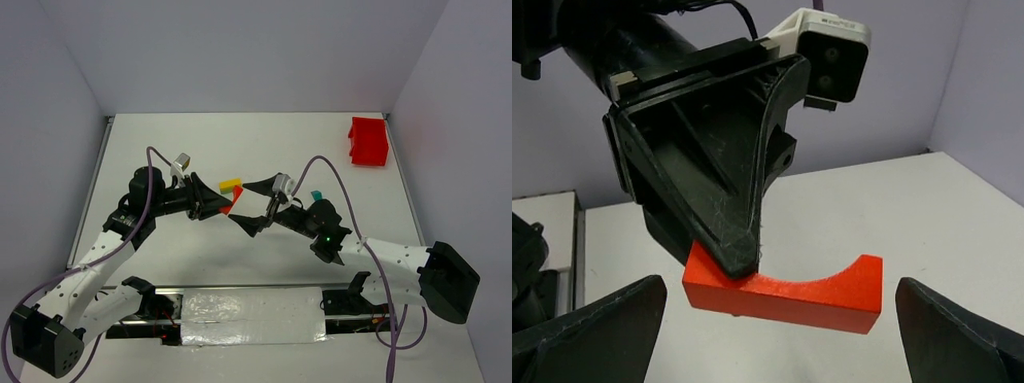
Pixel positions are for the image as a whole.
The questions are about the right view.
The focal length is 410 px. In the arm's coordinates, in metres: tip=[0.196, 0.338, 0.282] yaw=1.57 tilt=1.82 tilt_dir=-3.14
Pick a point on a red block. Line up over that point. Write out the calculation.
Red block: at (795, 295)
Where the gripper would land: (778, 294)
Error right in the picture ≈ 0.006 m
Error up in the picture ≈ 0.001 m
Picture right, in the arm's axes = (cos(yaw), sin(yaw)) = (cos(1.57), sin(1.57)) = (0.001, 1.000)
Picture up, in the arm's axes = (-sin(yaw), cos(yaw)) = (-1.000, 0.001)
Move = error right × picture right + error up × picture up = 0.006 × (0.001, 1.000) + 0.001 × (-1.000, 0.001) = (-0.001, 0.006) m
Target = tip + move = (0.196, 0.338) + (-0.001, 0.006) = (0.195, 0.344) m
Length of the move = √((-0.001)² + 0.006²) = 0.006 m
Lined up before the move (within 0.02 m)? 0.006 < 0.02, so yes
